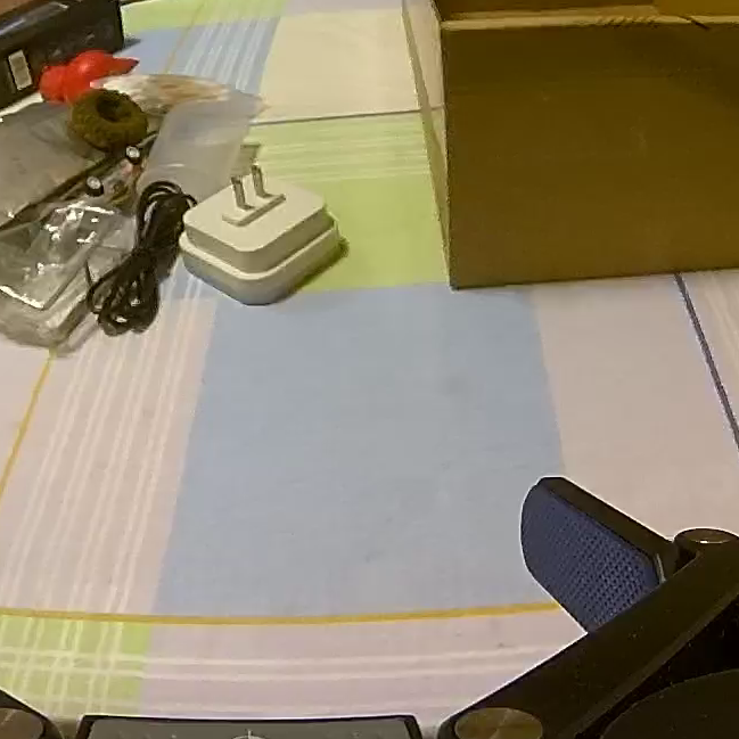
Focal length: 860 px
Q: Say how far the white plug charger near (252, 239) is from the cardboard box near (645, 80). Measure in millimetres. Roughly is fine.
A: 192 mm.
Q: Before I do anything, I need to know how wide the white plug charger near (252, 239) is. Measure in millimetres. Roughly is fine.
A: 69 mm.
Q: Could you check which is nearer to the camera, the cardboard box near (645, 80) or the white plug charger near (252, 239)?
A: The cardboard box.
